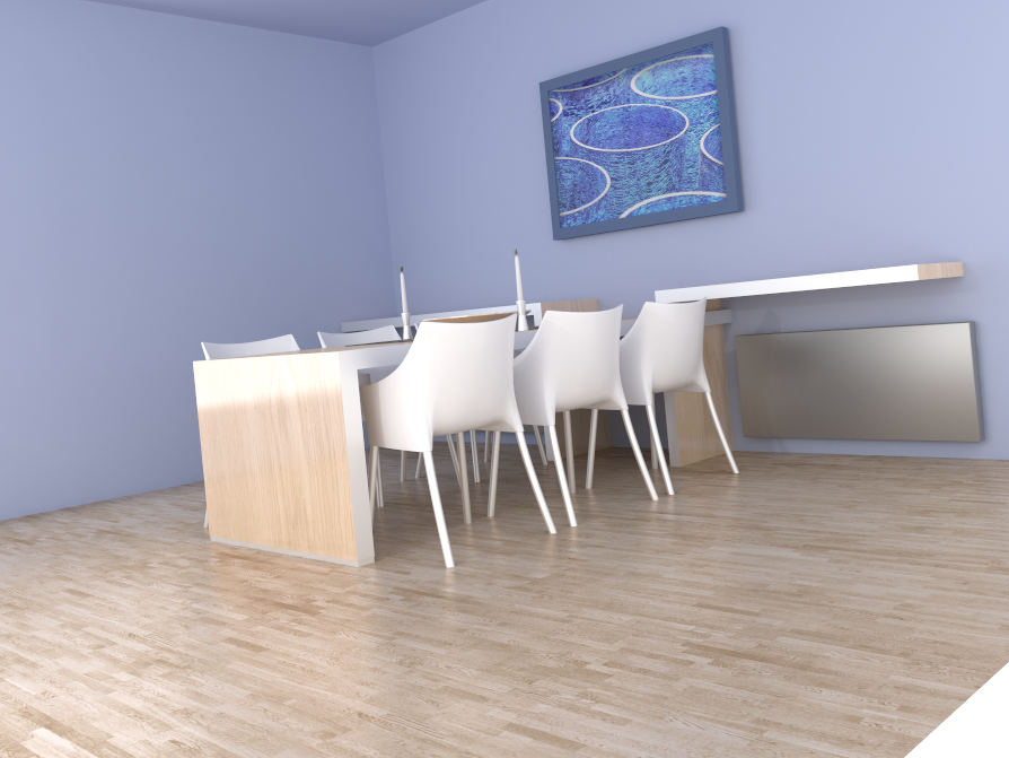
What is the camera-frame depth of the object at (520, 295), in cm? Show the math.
Opposite edges: (516, 248), (520, 331)
True size across the view ≈ 33.9 cm
Size in pixels = √((520 - 516)² + (331 - 248)²) = 83 px
Focal length ≈ 1000 px
Depth = focal length × true size / size in pixels = 1000 × 33.9 / 83 = 408.4 cm
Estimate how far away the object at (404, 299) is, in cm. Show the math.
Opposite edges: (403, 267), (407, 339)
True size across the view ≈ 33.6 cm
Size in pixels = √((407 - 403)² + (339 - 267)²) = 72 px
Depth = focal length × true size / size in pixels = 1000 × 33.6 / 72 = 466.7 cm
